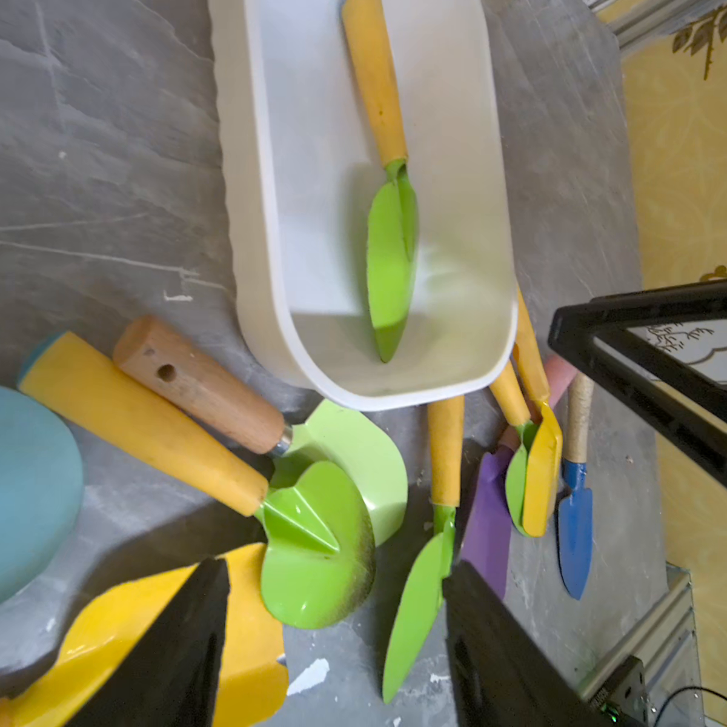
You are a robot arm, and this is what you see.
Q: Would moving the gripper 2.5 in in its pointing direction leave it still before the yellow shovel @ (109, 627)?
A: no
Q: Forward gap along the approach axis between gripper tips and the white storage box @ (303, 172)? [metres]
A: 0.191 m
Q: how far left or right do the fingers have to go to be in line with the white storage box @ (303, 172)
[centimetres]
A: left by 1.3 cm
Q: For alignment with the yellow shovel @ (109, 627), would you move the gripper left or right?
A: left
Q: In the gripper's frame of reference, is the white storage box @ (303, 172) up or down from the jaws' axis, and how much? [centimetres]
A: up by 6.9 cm
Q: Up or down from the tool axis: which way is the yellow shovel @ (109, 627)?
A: down
